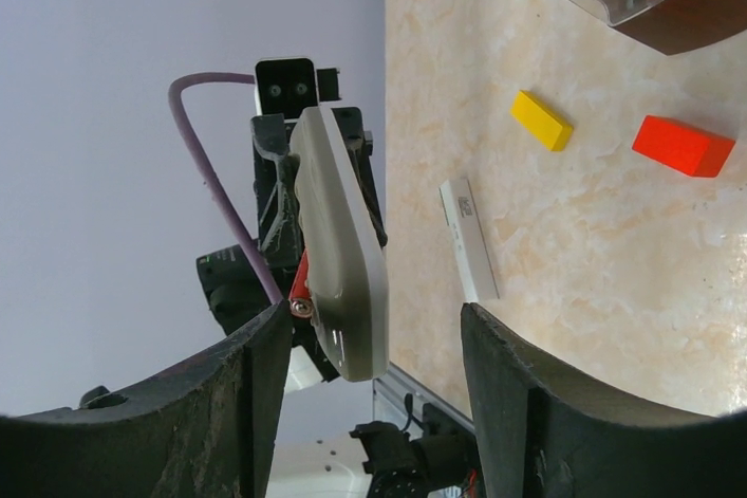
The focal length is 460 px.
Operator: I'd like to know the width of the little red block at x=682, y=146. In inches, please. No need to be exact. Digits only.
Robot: 1
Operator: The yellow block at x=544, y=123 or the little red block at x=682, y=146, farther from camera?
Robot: yellow block
